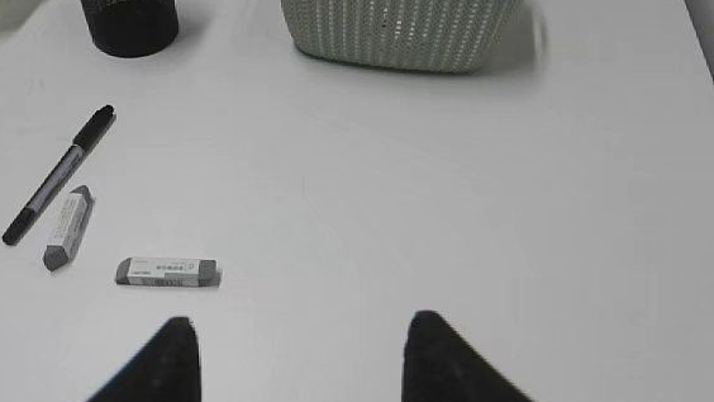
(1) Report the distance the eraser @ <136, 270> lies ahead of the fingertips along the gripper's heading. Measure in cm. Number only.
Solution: 24.5
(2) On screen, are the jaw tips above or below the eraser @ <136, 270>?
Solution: below
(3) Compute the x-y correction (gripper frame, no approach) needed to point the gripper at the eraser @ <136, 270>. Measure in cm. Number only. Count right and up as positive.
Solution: [-10.1, -10.7]
